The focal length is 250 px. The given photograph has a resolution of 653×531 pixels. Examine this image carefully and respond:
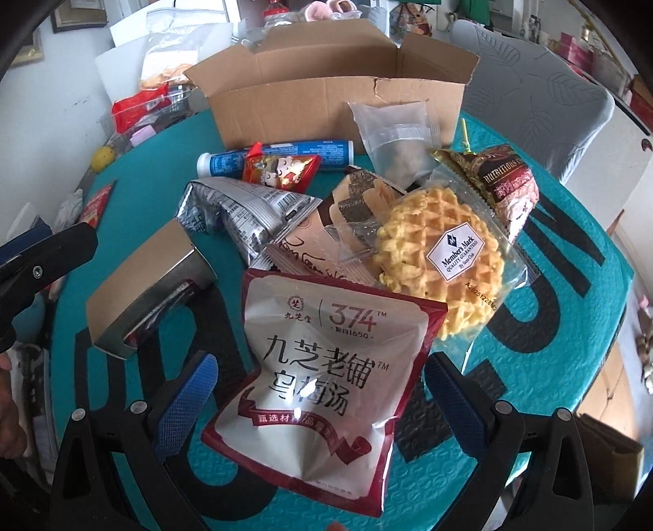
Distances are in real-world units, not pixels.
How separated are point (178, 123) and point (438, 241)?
526 millimetres

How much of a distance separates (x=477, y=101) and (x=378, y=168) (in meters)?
0.489

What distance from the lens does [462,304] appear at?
0.112 m

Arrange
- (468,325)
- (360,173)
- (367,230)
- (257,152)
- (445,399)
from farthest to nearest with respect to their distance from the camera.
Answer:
(257,152) > (360,173) > (367,230) > (468,325) > (445,399)

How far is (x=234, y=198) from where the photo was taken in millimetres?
145

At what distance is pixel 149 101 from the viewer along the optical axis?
32.0 centimetres

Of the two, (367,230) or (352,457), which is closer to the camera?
(352,457)

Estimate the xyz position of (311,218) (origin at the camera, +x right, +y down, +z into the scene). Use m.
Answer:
(-0.006, -0.035, 0.143)

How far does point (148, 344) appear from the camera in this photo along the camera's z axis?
0.145 metres

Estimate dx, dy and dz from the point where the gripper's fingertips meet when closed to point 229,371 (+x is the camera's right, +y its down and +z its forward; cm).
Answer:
(-5.5, 1.8, 0.5)

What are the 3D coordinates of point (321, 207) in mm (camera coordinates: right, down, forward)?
(0, -43, 147)

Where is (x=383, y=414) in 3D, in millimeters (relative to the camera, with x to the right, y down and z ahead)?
(23, 50, 81)

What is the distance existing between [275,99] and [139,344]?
0.714ft

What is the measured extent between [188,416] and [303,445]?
52 mm

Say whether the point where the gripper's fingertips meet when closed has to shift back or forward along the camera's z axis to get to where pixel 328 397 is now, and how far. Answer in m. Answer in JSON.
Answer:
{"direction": "back", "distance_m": 0.030}

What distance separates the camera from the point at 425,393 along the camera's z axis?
4.61 inches

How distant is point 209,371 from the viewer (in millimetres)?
98

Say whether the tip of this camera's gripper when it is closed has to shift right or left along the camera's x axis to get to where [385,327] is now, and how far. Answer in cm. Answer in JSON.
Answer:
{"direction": "right", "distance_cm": 2.4}

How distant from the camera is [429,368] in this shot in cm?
9.9

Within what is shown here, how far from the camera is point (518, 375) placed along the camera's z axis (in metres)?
0.111

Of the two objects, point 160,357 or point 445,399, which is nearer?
point 445,399

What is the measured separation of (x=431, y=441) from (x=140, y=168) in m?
0.451

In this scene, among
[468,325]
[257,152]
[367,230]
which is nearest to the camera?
[468,325]

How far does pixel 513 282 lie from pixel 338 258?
0.110 meters

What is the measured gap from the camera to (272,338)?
109mm

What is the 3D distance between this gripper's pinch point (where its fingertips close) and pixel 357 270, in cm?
4.5
